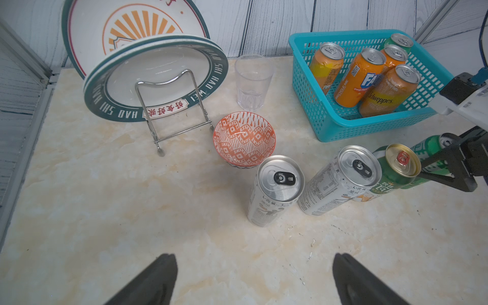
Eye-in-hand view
What's nearer the fingertips, the cup at pixel (255, 80) or the white can at pixel (349, 176)? Reply in plain English.
The answer is the white can.

Determine how far the end effector tips are from the bowl at pixel (244, 137). Reply in plain English.
Distance is 281 mm.

Give the lateral move that would center the gripper on the end orange can at pixel (365, 70). Reply in plain English.
Something like 241 mm to the right.

What is the depth gap between the gripper fingertips and the end orange can at pixel (365, 70), along the approach direction only? Reply in plain English.
It's 337 mm.

Homework: in the wrist camera image, how far above or below the gripper axis is the end orange can at pixel (365, 70)? Reply in plain English.
Moving 86 mm up aligns it.

